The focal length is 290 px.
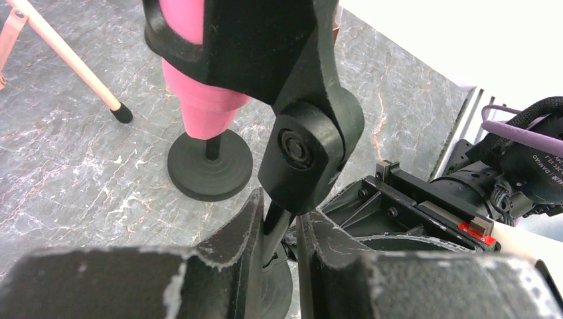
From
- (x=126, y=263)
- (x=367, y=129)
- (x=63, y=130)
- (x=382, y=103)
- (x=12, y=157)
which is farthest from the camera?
(x=382, y=103)

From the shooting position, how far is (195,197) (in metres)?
0.35

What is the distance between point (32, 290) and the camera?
32mm

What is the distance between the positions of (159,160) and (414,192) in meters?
0.30

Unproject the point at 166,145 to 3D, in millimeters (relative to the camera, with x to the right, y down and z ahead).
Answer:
(-159, -20, 381)

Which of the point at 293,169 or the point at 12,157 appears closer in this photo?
the point at 293,169

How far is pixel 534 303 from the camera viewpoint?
0.03 meters

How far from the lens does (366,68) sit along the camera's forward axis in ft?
1.90

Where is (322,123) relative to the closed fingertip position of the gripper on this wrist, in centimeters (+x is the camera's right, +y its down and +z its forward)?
(1.1, -2.8, -7.7)

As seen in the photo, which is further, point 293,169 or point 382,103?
point 382,103

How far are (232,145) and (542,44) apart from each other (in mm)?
610

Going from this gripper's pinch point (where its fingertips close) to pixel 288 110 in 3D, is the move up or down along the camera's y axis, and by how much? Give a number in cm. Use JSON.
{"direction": "up", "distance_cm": 3.1}

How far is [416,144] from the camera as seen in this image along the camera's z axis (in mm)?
508

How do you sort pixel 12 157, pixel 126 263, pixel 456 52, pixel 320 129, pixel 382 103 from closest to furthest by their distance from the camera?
pixel 126 263 < pixel 320 129 < pixel 12 157 < pixel 382 103 < pixel 456 52

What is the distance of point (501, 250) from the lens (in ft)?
0.54

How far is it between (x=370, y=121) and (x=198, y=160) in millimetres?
303

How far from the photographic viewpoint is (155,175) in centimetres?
35.7

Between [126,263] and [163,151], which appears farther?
[163,151]

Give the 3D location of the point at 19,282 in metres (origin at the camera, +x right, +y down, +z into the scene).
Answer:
(-0.031, 0.014, 0.033)

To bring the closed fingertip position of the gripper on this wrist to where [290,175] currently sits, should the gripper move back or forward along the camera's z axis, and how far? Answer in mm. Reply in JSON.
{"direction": "back", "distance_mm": 65}

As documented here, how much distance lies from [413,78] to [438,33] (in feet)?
0.38

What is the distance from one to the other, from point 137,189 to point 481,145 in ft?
1.24

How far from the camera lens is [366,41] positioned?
0.63 meters

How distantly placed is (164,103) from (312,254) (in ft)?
1.32

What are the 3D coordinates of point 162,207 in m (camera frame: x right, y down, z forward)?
(-0.146, 0.055, 0.340)

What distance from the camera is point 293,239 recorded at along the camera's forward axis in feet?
0.68

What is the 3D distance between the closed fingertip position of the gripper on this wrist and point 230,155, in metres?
0.24
